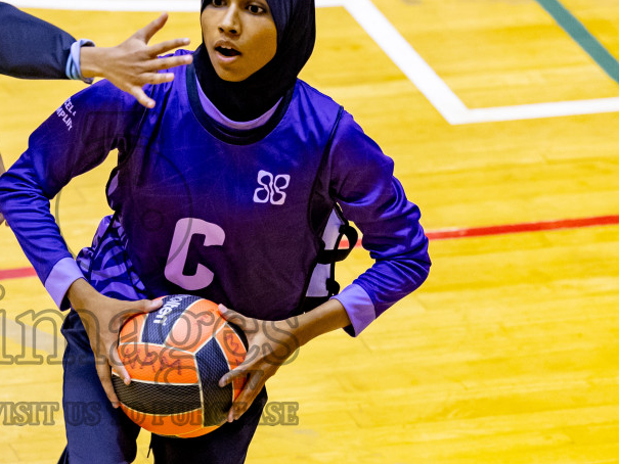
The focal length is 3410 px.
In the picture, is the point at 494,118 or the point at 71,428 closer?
the point at 71,428

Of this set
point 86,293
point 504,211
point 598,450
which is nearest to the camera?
point 86,293

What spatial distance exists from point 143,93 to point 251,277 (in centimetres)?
103

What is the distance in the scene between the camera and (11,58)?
20.9 feet

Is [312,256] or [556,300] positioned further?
[556,300]

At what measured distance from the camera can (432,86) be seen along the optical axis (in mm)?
13352

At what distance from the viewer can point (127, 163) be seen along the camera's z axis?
7343mm

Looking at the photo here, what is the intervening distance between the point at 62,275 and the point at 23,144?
510cm

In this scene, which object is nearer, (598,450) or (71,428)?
(71,428)

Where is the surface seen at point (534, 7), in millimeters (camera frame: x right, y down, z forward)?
(948, -947, 14435)

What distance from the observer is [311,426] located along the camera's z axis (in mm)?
10288

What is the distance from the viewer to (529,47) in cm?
1390

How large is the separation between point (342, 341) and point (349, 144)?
3889mm

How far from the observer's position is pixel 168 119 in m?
7.25

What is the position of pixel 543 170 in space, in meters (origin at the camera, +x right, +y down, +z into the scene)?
(0.86, -0.23, 12.55)

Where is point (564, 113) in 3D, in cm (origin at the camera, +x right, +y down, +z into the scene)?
(98, -45, 1313)

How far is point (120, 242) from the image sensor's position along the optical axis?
7575 millimetres

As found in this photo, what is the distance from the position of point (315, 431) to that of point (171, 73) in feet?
13.2

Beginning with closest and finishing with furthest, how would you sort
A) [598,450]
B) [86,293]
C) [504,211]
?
[86,293], [598,450], [504,211]

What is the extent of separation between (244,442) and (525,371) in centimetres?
323

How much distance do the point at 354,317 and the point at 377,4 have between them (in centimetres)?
718

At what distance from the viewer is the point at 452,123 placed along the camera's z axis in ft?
42.5

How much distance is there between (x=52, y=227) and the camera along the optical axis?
7334mm
